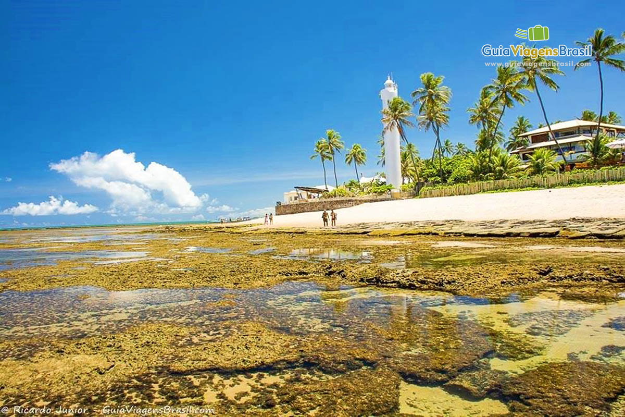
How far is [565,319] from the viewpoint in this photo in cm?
483

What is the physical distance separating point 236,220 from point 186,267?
66.3 meters

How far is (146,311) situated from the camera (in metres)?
6.27

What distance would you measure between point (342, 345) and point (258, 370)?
1075 millimetres

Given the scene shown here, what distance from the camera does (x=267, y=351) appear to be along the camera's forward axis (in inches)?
165

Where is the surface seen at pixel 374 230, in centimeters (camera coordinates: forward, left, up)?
(2381, -416, -146)

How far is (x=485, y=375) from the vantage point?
338 centimetres

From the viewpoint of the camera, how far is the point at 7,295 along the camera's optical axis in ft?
27.0

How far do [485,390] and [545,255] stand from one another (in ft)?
29.2

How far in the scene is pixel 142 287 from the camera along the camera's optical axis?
8.55 metres

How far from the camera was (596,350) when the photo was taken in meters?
3.83

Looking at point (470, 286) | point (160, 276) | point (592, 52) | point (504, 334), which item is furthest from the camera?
point (592, 52)

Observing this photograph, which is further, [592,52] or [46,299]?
[592,52]

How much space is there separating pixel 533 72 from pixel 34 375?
4765cm

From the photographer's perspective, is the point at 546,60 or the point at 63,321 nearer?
the point at 63,321

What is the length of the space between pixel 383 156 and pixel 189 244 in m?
59.0

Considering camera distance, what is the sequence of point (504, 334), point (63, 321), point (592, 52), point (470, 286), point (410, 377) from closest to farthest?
point (410, 377), point (504, 334), point (63, 321), point (470, 286), point (592, 52)

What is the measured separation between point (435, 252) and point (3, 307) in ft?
38.6

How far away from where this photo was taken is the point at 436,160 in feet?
185

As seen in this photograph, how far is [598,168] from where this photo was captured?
109 feet

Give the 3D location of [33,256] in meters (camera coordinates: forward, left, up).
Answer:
(19.59, 15.45, -2.64)

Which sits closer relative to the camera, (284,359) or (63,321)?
(284,359)

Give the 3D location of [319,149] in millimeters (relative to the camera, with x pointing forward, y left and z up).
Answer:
(71375, -1314, 11929)
